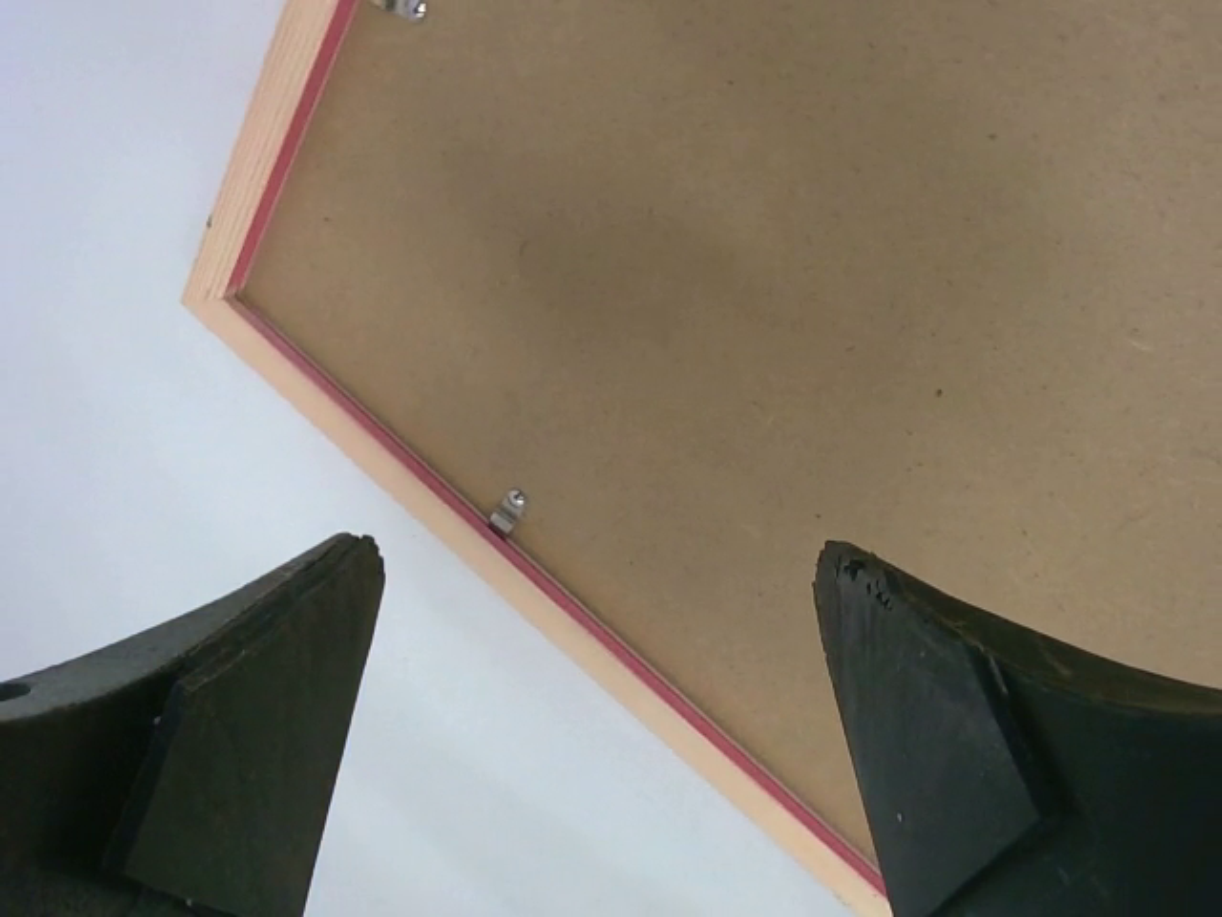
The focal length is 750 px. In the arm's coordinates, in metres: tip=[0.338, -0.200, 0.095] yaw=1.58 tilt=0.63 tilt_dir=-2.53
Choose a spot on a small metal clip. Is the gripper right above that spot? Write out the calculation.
Small metal clip: pixel (508, 511)
Going straight down, the gripper lands at: (692, 445)
Offset right in the image ~ -0.060 m
Offset up in the image ~ -0.030 m
Image right, in the arm's axes = (cos(yaw), sin(yaw)) = (cos(1.58), sin(1.58)) = (-0.009, 1.000)
Image up, in the arm's axes = (-sin(yaw), cos(yaw)) = (-1.000, -0.009)
Move = offset right * image right + offset up * image up = -0.060 * (-0.009, 1.000) + (-0.030) * (-1.000, -0.009) = (0.031, -0.060) m
Goal = tip + move = (0.338, -0.200) + (0.031, -0.060) = (0.369, -0.260) m
Distance to move = sqrt(0.031**2 + (-0.060)**2) = 0.068 m
Lined up (within 0.02 m)? 0.068 >= 0.02, so no
